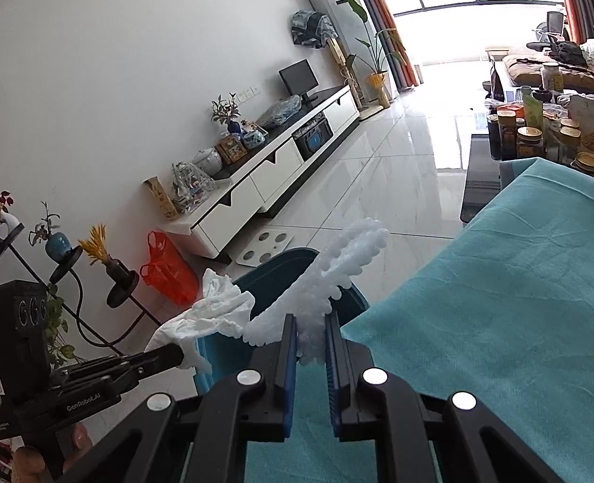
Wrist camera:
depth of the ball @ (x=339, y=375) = not in this picture
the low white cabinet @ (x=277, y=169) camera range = 1.86 meters
